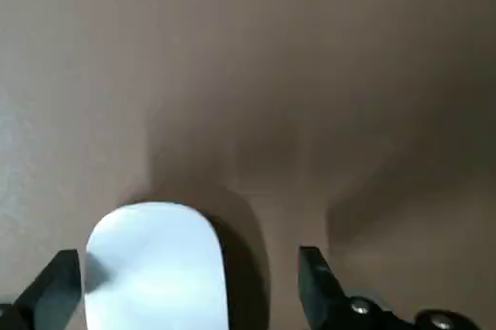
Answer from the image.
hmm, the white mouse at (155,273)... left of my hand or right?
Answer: Left.
